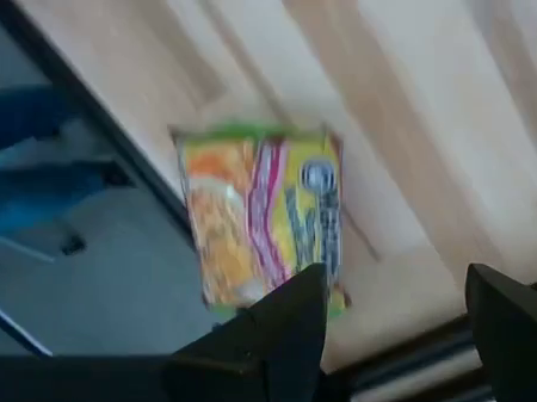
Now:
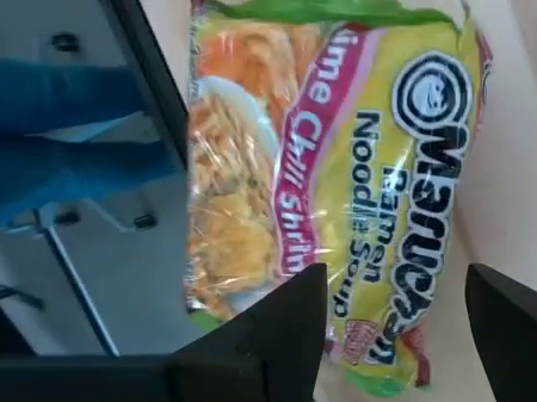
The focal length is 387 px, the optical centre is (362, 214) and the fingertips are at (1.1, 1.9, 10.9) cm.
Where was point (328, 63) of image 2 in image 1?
[263, 163]
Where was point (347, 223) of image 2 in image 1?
[291, 239]
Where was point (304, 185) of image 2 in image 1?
[264, 225]
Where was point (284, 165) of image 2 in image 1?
[250, 217]
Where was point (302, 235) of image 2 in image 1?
[268, 250]
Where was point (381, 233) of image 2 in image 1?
[309, 239]
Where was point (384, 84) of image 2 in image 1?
[294, 171]
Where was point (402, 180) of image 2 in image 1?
[313, 213]
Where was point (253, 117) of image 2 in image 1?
[228, 194]
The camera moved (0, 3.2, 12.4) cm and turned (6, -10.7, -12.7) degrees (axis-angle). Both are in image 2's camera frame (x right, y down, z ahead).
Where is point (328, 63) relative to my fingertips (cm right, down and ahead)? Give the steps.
Same point in image 1: (263, 163)
Lens distortion: small
With the camera's turn undone = (263, 163) rotated by (-6, 10.7, 12.7) degrees = (346, 193)
Disparity in y = 193 - 63 = 130 px
Pixels from centre = 193 - 214 = -21 px
Depth = (focal length * move down - pixels from centre * move ahead) / disparity = (387 * 3.2 - (-21) * 12.4) / 130 = (1238.4 - (-260.4)) / 130 = 1498.8 / 130 = 11.5 cm
Right of the camera = (x - centre x) * depth / focal length = (328 - 362) * 11.5 / 387 = -1.0 cm
Down from the camera = (y - centre y) * depth / focal length = (63 - 214) * 11.5 / 387 = -4.5 cm
From the fingertips = (right, down, depth) - fingertips = (-1.0, -4.5, 11.5) - (1.1, 1.9, 10.9) = (-2.1, -6.4, 0.6) cm
Would closing now pinch that exact spot? no
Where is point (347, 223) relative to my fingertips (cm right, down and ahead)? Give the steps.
Same point in image 1: (291, 239)
Lens distortion: small
With the camera's turn undone = (291, 239) rotated by (-6, 10.7, 12.7) degrees = (355, 271)
Disparity in y = 271 - 223 = 48 px
Pixels from centre = 271 - 214 = 57 px
Depth = (focal length * move down - pixels from centre * move ahead) / disparity = (387 * 3.2 - 57 * 12.4) / 48 = (1238.4 - 706.8) / 48 = 531.6 / 48 = 11.1 cm
Right of the camera = (x - centre x) * depth / focal length = (347 - 362) * 11.1 / 387 = -0.4 cm
Down from the camera = (y - centre y) * depth / focal length = (223 - 214) * 11.1 / 387 = 0.3 cm
From the fingertips = (right, down, depth) - fingertips = (-0.4, 0.3, 11.1) - (1.1, 1.9, 10.9) = (-1.5, -1.6, 0.2) cm
Would closing now pinch that exact spot? maybe
